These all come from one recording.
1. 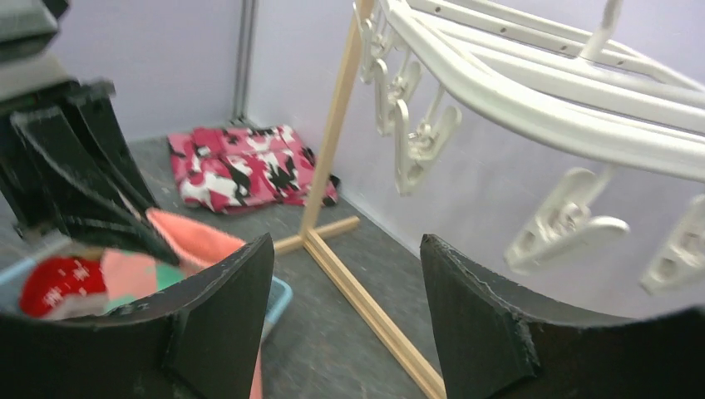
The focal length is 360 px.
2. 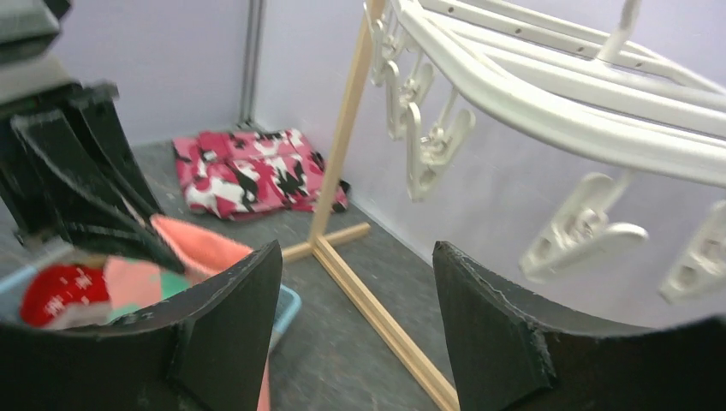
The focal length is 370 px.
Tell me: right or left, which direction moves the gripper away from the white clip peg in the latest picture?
left
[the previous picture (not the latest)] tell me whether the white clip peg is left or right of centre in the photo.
right
